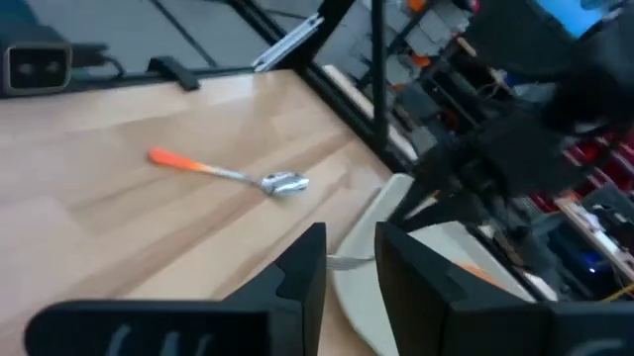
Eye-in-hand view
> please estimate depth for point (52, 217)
8.5 inches
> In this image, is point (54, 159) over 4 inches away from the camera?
Yes
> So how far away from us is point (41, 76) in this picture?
9.9 inches
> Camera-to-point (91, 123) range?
11.0 inches
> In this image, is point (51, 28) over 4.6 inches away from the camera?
Yes
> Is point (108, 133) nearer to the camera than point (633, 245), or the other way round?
Point (108, 133)
